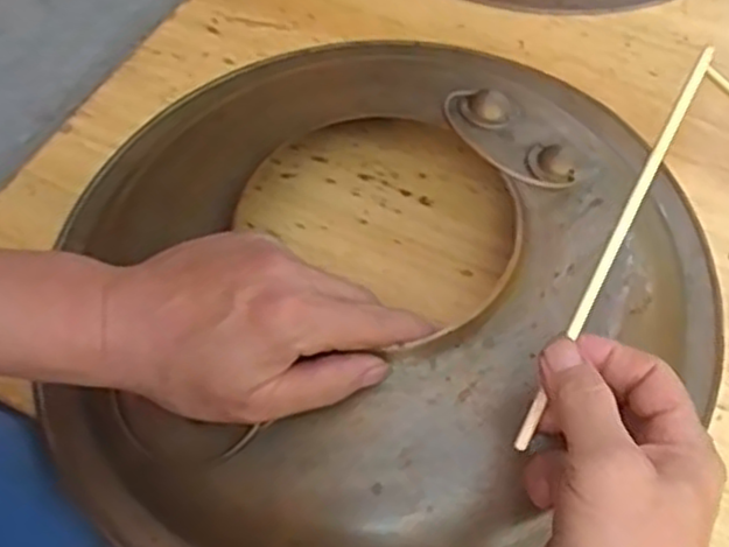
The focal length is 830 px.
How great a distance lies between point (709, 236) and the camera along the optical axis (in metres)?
0.47

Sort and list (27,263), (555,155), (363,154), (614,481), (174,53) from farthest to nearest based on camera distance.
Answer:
(174,53) → (363,154) → (555,155) → (27,263) → (614,481)

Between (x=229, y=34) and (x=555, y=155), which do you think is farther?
(x=229, y=34)

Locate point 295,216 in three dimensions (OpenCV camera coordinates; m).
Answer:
(-0.040, -0.034, 0.500)

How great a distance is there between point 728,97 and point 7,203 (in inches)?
17.78

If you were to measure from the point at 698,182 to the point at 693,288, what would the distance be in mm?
78

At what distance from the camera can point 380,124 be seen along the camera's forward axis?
538 millimetres

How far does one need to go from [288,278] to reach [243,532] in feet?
0.39

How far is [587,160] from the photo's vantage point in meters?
0.46

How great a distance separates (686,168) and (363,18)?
0.24 m

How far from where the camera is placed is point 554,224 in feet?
1.42

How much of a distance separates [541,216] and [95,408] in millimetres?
241

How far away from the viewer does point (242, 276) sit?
365mm

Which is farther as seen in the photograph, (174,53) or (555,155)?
(174,53)

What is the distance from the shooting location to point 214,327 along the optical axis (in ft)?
1.16

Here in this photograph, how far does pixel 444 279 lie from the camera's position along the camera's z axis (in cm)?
47.2

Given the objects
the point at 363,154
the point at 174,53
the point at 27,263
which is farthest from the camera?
the point at 174,53

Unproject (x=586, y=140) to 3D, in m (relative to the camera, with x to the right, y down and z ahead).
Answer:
(0.134, -0.080, 0.492)

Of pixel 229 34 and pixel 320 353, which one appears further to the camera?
pixel 229 34

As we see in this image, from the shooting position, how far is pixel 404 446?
0.38 meters

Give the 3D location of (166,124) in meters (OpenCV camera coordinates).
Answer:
(-0.123, -0.094, 0.536)

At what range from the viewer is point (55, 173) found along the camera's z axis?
52.7cm

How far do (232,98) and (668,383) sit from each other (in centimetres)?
32.4
